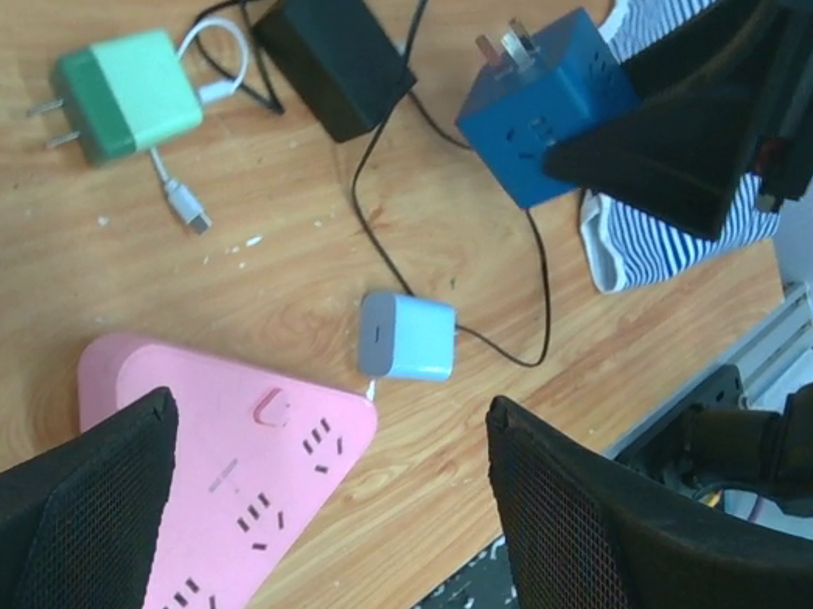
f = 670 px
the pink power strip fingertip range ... 128mm.
